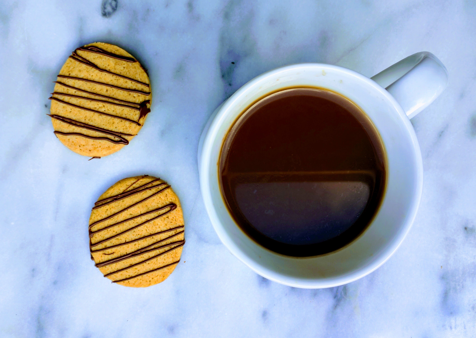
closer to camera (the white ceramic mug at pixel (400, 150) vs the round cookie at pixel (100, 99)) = the white ceramic mug
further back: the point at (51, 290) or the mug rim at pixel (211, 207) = the point at (51, 290)
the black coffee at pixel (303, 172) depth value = 0.17 m
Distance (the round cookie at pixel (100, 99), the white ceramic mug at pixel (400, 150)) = 0.14 m
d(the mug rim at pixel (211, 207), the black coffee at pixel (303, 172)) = 0.05 m
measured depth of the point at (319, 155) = 0.17 m
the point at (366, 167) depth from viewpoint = 0.17 m
